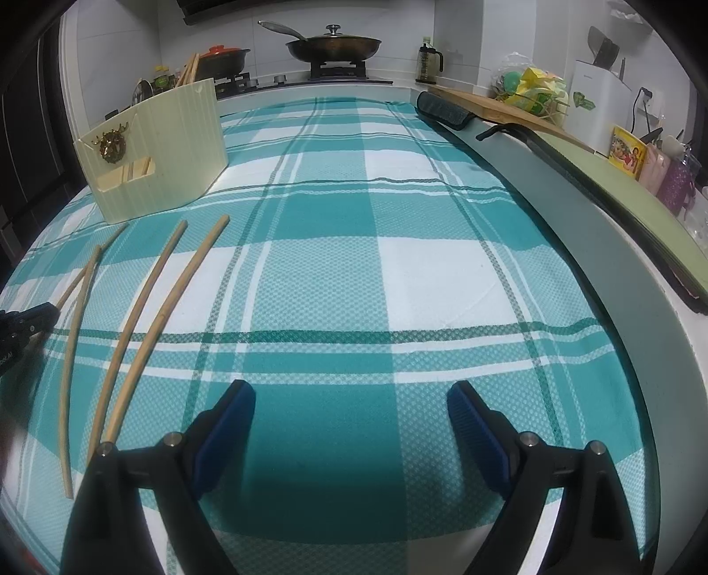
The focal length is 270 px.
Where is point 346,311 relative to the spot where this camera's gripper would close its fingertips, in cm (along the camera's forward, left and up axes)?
(1.2, 0.3, 3.4)

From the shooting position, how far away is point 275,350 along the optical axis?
0.417 feet

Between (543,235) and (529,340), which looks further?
(543,235)

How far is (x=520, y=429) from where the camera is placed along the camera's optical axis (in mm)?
96

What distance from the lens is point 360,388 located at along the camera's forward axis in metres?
0.115

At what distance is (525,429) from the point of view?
0.313ft

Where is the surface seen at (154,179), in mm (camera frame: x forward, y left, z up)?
(194, 191, 124)

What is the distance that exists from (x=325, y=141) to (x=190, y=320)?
11.78 inches

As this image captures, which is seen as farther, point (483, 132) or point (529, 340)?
point (483, 132)

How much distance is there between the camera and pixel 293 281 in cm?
15.4

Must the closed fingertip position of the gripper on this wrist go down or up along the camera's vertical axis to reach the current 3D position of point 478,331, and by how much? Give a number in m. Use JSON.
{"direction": "up", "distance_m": 0.023}

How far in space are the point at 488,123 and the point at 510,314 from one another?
264 millimetres

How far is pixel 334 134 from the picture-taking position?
1.134ft

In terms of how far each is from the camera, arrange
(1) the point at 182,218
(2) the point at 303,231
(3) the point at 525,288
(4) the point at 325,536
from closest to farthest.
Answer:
1. (4) the point at 325,536
2. (3) the point at 525,288
3. (2) the point at 303,231
4. (1) the point at 182,218

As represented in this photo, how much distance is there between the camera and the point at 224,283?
15.6cm

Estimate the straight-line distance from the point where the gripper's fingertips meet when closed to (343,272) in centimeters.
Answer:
6.4

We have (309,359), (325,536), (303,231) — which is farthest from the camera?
(303,231)

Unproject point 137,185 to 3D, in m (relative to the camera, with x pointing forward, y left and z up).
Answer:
(0.193, 0.215, 0.122)

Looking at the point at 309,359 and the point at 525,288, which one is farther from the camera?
the point at 525,288

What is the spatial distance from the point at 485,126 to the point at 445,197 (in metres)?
0.143

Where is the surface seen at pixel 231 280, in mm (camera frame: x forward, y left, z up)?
(157, 73, 16)

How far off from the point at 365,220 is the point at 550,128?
32.8 cm

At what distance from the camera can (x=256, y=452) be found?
9.6 centimetres

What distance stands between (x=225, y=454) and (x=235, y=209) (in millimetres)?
200

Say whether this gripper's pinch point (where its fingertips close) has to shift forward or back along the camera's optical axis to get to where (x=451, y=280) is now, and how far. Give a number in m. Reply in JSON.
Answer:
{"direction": "forward", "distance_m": 0.025}

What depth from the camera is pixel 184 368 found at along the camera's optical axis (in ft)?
0.390
